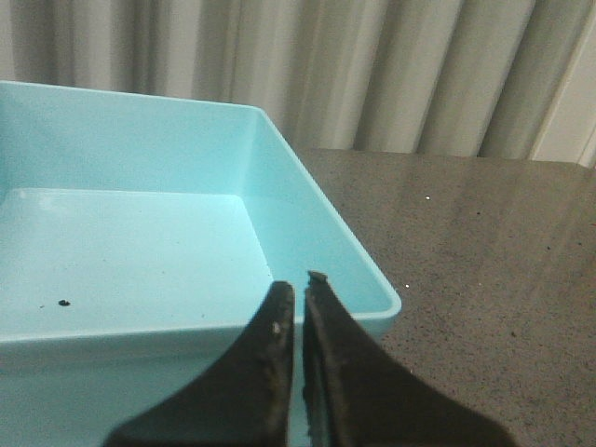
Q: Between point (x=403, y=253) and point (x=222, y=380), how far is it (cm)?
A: I get 41.5cm.
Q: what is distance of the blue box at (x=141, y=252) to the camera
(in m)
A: It's about 0.368m away.
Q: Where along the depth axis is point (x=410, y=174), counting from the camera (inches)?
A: Looks like 26.7in.
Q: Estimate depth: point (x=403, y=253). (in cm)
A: 46.5cm, roughly.
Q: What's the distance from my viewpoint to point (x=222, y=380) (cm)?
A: Somewhere near 6.8cm.
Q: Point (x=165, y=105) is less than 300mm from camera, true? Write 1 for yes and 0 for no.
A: 0
